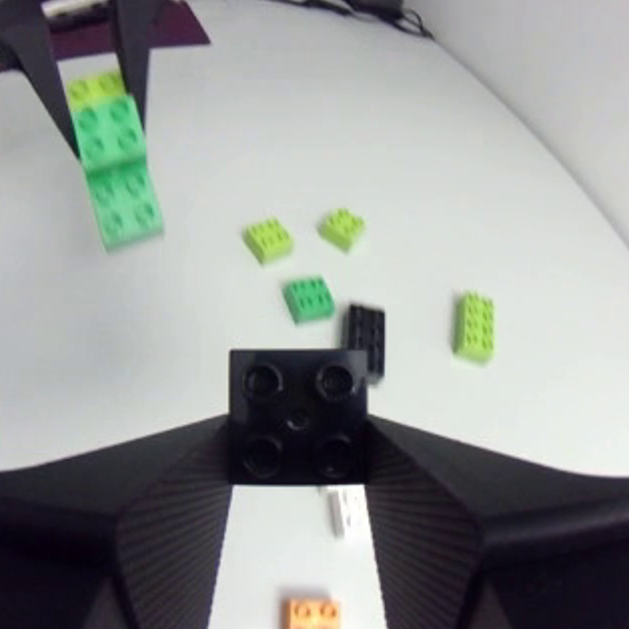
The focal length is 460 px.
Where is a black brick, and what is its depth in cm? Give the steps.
Pixel: (305, 401)
Opposite edges: (229, 417), (367, 417)
Span in the image = 367 - 229 = 138 px
Physical span: about 3.1 cm
Depth = focal length * physical span / span in the image = 460 * 3.1 / 138 = 10.3 cm
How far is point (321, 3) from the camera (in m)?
0.840
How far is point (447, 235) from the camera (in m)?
0.477
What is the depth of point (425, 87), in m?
0.703
